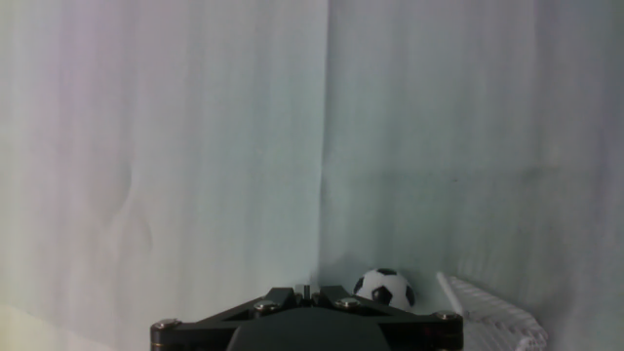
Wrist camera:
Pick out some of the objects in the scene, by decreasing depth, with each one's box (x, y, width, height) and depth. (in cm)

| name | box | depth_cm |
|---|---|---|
| white plastic basket | [438, 273, 110, 78] | 24.6 |
| black and white ball | [353, 268, 62, 43] | 23.9 |

